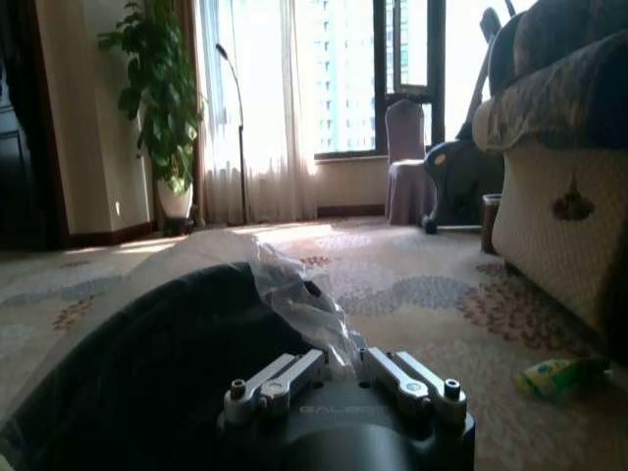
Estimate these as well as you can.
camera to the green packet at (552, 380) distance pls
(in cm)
76.9 centimeters
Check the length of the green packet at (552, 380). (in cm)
20.5 centimeters
